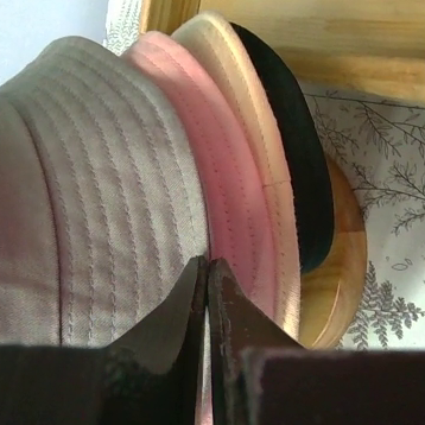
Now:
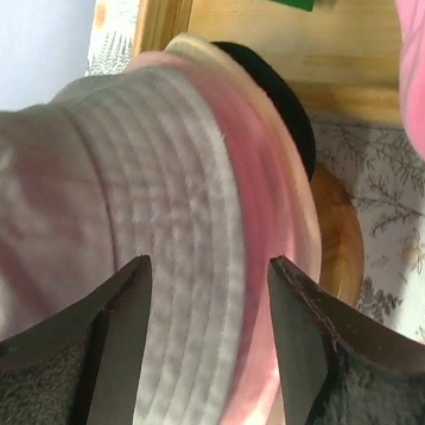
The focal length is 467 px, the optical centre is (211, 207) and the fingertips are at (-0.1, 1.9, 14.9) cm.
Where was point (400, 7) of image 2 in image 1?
out of view
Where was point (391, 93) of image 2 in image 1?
[419, 64]
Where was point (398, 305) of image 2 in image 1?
[420, 317]
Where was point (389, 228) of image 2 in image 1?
[415, 226]
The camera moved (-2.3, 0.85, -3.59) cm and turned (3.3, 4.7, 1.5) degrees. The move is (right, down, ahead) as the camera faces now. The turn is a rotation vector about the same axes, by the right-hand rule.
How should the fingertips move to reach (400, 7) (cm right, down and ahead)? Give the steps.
In image 1: out of view, so can't triangulate
Estimated depth: about 21.8 cm
Right of the camera = (x - centre x) * depth / focal length = (400 - 211) * 21.8 / 467 = 8.8 cm
Down from the camera = (y - centre y) * depth / focal length = (7 - 207) * 21.8 / 467 = -9.3 cm
Offset = (right, down, depth) - fingertips = (8.8, -9.3, 21.8) - (-0.1, 1.9, 14.9) = (8.9, -11.2, 6.9) cm
Between the fingers? no
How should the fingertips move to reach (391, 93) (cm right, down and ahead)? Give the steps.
In image 1: (419, 64)
Lens distortion: small
Without the rotation = (419, 64) rotated by (-3.3, -4.7, -1.5) degrees = (369, 92)
Parallax in x = 369 - 391 = -22 px
Pixels from centre = 369 - 211 = 158 px
Depth = (focal length * move right - pixels from centre * move ahead) / parallax = (467 * (-2.3) - 158 * (-3.59)) / (-22) = (-1074.1 - (-567.22)) / (-22) = -506.88 / (-22) = 23.0 cm
Right of the camera = (x - centre x) * depth / focal length = (391 - 211) * 23.0 / 467 = 8.9 cm
Down from the camera = (y - centre y) * depth / focal length = (93 - 207) * 23.0 / 467 = -5.6 cm
Offset = (right, down, depth) - fingertips = (8.9, -5.6, 23.0) - (-0.1, 1.9, 14.9) = (9.0, -7.5, 8.1) cm
Between the fingers? no
